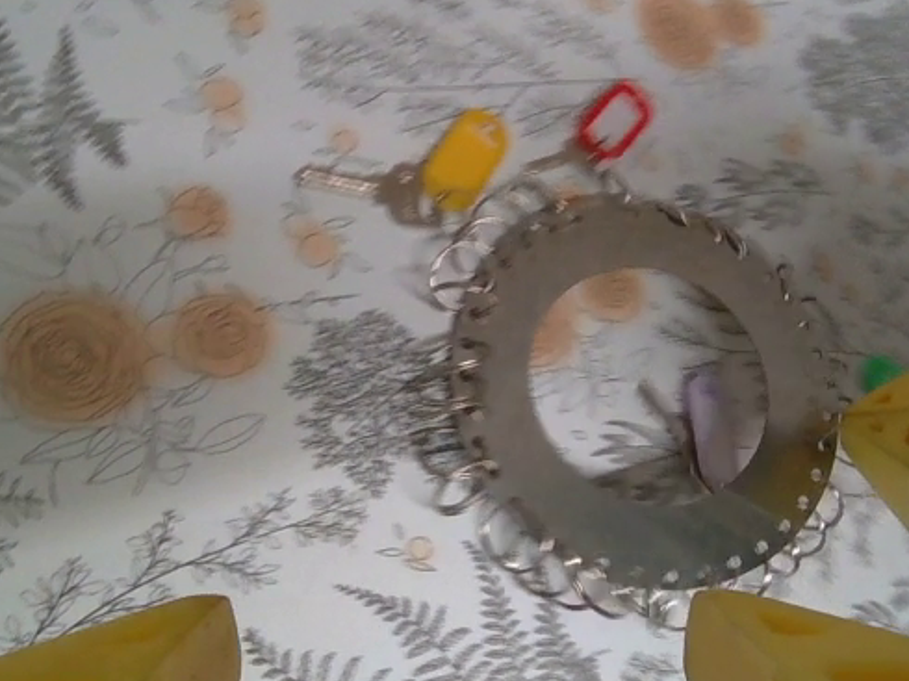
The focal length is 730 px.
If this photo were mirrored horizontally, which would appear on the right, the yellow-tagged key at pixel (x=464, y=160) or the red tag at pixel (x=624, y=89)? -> the yellow-tagged key
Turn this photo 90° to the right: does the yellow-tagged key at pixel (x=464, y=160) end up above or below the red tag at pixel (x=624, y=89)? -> above
